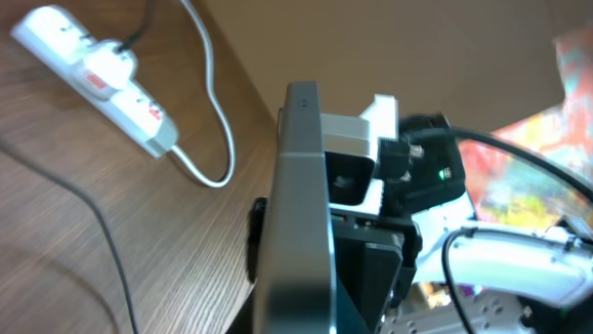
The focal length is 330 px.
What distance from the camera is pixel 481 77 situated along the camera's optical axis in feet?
2.52

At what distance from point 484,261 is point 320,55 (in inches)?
24.64

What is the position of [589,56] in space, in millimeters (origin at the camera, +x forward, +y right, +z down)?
(2020, 1796, -675)

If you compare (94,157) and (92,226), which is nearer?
(92,226)

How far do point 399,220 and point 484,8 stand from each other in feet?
2.33

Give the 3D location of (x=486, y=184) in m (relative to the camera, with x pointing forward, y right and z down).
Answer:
(2.442, 1.410, 0.133)

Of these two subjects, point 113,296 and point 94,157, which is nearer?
point 113,296

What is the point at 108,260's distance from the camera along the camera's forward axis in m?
0.34

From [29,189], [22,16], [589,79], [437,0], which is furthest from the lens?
[589,79]

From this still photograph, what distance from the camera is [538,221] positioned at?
8.240 feet

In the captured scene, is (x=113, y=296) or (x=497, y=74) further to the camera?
(x=497, y=74)

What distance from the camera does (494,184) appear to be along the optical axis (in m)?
2.43

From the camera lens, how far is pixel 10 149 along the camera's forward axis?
296 mm

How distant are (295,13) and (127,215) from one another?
59.2 centimetres

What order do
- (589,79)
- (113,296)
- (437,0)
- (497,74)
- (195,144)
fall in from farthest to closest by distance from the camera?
(589,79)
(497,74)
(437,0)
(195,144)
(113,296)

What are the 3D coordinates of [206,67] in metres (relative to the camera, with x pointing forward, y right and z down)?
(0.673, -0.183, -0.202)

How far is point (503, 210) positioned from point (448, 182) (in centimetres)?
273.3

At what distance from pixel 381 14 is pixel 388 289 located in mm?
711

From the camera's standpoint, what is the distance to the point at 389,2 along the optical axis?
2.365ft

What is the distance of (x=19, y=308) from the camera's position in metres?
0.26

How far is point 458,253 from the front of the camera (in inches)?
11.51

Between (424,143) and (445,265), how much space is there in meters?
0.13

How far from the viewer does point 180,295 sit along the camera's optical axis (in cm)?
40.2
